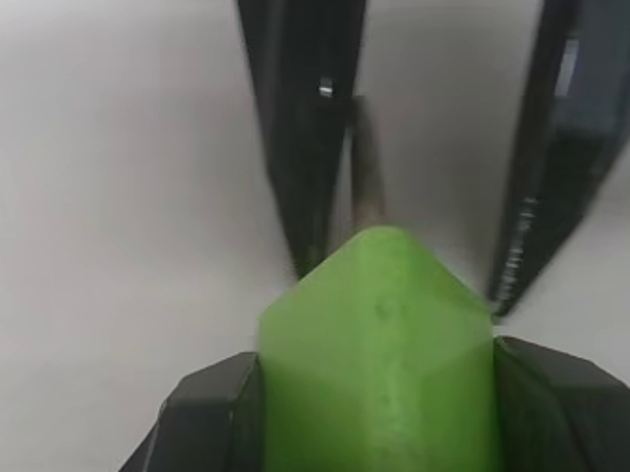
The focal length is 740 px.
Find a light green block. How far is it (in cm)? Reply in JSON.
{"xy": [379, 383], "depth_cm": 7.7}
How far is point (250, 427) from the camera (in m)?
0.080
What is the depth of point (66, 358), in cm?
10.2
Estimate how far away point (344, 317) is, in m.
0.083
